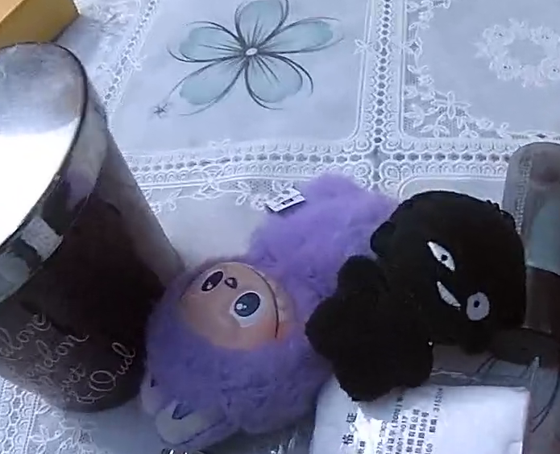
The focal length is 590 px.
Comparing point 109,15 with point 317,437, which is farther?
point 109,15

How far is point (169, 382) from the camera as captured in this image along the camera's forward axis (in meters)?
0.158

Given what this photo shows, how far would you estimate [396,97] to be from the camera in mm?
241

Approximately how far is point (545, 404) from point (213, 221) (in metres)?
0.132

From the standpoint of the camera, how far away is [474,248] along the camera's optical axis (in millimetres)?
141

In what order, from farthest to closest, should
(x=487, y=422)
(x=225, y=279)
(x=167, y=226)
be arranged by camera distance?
1. (x=167, y=226)
2. (x=225, y=279)
3. (x=487, y=422)

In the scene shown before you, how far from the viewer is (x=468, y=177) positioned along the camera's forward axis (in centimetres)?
21.4

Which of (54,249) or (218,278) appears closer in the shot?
(54,249)

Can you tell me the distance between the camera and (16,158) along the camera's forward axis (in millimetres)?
129

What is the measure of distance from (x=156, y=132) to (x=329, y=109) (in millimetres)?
74

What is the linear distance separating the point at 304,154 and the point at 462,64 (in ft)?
0.266

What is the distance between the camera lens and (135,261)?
167mm

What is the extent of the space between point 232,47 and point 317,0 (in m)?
0.049

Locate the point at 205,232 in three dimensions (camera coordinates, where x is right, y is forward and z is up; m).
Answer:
(-0.028, 0.222, -0.001)

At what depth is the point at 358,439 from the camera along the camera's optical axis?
13.8cm

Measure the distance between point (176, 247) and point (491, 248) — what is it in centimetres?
12.0

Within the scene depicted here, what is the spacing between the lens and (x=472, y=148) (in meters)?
0.218

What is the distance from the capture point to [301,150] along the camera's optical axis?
0.764ft

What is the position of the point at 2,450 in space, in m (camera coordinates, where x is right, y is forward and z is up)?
(-0.104, 0.191, -0.074)

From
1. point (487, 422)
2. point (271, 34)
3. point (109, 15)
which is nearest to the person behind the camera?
point (487, 422)

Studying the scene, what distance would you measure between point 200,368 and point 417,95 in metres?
0.146

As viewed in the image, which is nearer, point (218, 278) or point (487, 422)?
point (487, 422)

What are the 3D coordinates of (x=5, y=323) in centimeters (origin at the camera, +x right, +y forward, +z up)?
(-6.7, 13.4, -2.0)
